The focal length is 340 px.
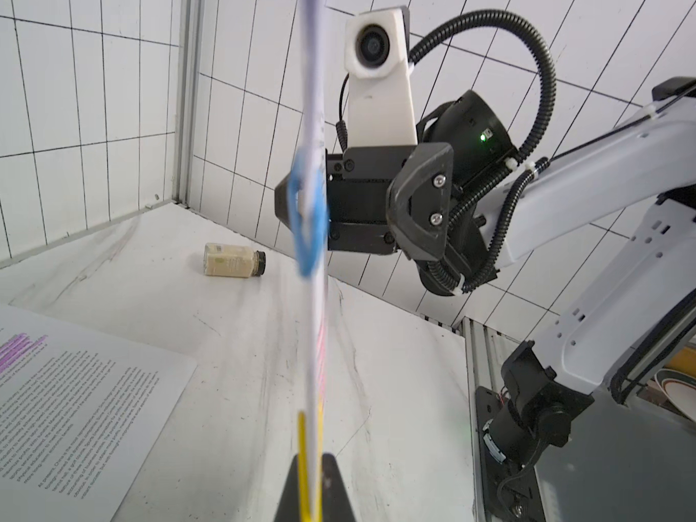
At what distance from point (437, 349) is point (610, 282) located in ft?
1.009

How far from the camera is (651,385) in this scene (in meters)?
0.731

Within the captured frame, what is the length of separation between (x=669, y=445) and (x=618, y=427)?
0.087m

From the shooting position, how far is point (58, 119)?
0.487m

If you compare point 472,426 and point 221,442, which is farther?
point 472,426

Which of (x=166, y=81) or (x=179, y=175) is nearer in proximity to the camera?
(x=166, y=81)

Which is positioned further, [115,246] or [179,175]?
[179,175]

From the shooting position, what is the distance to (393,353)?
593mm

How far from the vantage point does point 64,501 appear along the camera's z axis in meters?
0.265

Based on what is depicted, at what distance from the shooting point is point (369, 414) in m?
0.467

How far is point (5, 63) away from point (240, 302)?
430mm

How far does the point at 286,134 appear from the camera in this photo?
0.714 meters

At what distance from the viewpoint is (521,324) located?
73.6 centimetres

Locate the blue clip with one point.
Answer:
[305, 216]

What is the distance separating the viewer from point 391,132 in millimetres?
237

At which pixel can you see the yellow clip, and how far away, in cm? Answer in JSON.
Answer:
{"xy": [308, 519], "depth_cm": 6.9}

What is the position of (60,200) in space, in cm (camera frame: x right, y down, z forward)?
(-48.8, -9.5, 53.2)

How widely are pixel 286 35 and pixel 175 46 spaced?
229 millimetres

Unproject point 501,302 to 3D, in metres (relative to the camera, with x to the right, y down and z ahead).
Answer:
(0.301, 0.079, 0.729)
